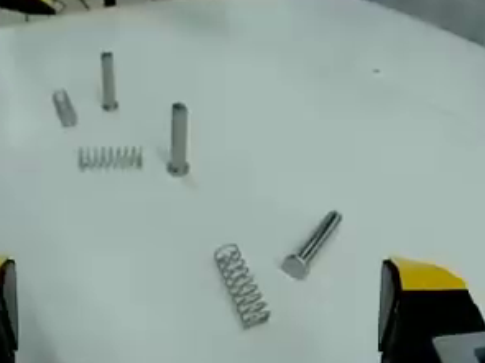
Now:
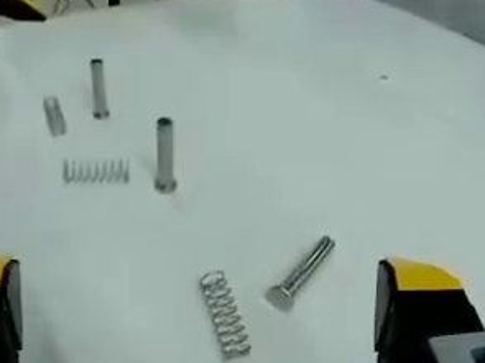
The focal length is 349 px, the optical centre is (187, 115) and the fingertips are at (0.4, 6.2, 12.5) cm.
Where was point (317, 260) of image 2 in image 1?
[325, 233]
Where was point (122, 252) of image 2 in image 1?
[139, 231]
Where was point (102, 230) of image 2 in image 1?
[119, 212]
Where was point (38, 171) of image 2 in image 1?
[51, 160]
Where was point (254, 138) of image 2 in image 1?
[257, 126]
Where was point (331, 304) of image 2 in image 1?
[338, 281]
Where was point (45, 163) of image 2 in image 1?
[58, 153]
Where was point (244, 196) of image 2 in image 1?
[252, 178]
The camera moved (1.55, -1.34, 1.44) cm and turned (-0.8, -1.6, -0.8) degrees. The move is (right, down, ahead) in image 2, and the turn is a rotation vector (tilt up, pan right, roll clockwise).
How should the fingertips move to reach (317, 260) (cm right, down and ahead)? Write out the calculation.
Same point in image 1: (325, 233)
Lens distortion: too large to triangulate
Depth by eye ≈ 19.1 cm
Right of the camera ≈ 8.0 cm
Down from the camera ≈ 9.0 cm
Offset = (right, down, depth) − fingertips = (8.0, 9.0, 19.1) − (0.4, 6.2, 12.5) = (7.6, 2.8, 6.6) cm
Would the fingertips close on that exact spot? no
